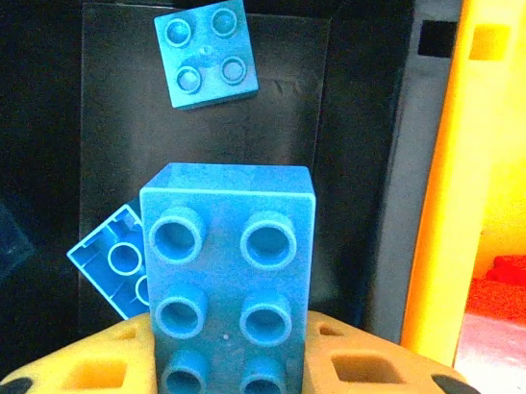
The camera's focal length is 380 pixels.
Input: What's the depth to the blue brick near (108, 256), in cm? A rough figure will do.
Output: 14 cm
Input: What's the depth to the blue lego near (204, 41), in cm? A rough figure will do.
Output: 13 cm
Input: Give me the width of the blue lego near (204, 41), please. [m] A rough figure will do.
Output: 0.03 m
